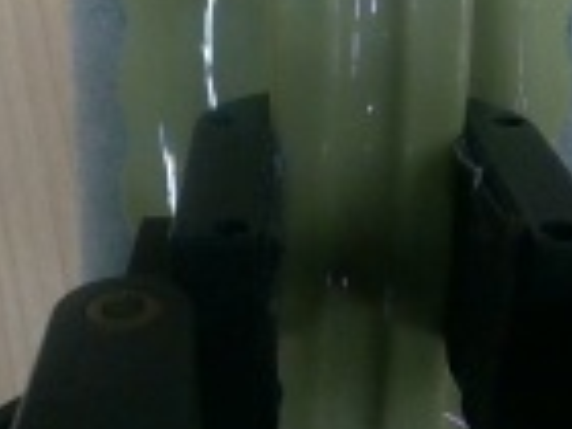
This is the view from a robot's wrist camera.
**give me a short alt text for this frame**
Close-up of black gripper jaws on either side of a glossy, ridged object.

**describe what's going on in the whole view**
Two dark gripper fingers come in from the left and right with a shiny, ridged yellowish-green item between them. More of the same glossy material shows behind the fingers, and there's a grey strip and a light wood-like surface along the left edge. The image is a bit blurry and dim.

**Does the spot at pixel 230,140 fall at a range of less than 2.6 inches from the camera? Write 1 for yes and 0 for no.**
0

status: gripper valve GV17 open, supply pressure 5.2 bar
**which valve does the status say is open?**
The open valve is GV17.

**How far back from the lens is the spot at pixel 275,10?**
The camera is 3.6 inches from the spot at pixel 275,10.

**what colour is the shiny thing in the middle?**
It's a yellowish olive green.

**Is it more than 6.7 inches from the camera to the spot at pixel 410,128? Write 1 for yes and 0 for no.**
0

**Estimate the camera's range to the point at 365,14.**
I'd estimate 3.6 inches.

